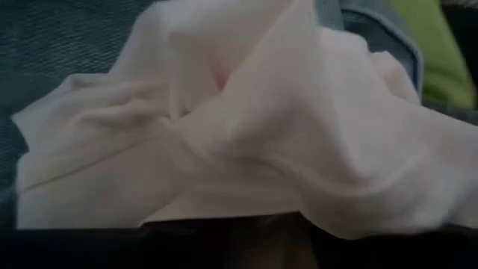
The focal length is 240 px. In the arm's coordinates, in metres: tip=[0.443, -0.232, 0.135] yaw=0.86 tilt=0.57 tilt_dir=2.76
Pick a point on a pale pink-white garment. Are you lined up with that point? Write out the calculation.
Pale pink-white garment: at (246, 134)
Where the gripper would land: (263, 176)
Offset right in the image ≈ 0.000 m
Offset up in the image ≈ 0.012 m
Image right, in the arm's axes = (cos(yaw), sin(yaw)) = (cos(0.86), sin(0.86)) = (0.652, 0.758)
Image up, in the arm's axes = (-sin(yaw), cos(yaw)) = (-0.758, 0.652)
Move = offset right × image right + offset up × image up = 0.000 × (0.652, 0.758) + 0.012 × (-0.758, 0.652) = (-0.009, 0.008) m
Target = tip + move = (0.443, -0.232) + (-0.009, 0.008) = (0.434, -0.224) m
Length of the move = √((-0.009)² + 0.008²) = 0.012 m
Lined up (within 0.02 m)? 0.012 < 0.02, so yes
